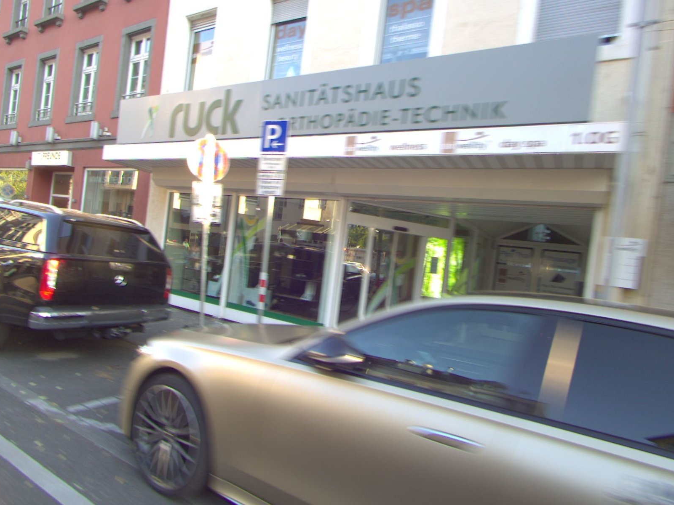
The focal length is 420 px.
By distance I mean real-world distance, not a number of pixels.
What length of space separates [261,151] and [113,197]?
50.8ft

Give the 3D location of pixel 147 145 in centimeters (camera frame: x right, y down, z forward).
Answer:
(-362, -196, 783)

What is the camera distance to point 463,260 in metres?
11.3

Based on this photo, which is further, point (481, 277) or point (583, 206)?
point (481, 277)

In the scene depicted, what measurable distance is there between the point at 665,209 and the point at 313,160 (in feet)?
14.3

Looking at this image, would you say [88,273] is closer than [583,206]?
Yes

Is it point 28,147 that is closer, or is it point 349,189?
point 349,189

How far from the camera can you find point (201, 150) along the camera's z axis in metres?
5.87

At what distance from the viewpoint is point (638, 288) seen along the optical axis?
5036 millimetres

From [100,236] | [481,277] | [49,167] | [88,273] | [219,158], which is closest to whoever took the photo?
[88,273]

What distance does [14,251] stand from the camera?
14.3ft

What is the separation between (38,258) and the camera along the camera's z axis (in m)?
4.22

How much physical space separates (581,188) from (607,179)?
0.28 metres

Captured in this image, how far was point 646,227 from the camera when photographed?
5126mm

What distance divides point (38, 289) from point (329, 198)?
14.6 ft

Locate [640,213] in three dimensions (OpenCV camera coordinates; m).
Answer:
(3.63, -0.44, 5.16)

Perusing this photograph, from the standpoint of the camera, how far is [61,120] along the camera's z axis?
12027 millimetres

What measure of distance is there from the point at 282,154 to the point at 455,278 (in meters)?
7.42

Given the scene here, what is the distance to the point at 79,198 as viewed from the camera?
11.3 meters

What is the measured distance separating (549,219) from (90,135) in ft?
35.8

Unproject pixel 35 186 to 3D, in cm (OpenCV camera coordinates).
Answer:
(-947, -200, 1272)

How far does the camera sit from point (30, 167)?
41.4 ft

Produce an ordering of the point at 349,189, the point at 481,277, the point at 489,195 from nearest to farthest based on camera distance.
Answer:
the point at 489,195 < the point at 349,189 < the point at 481,277
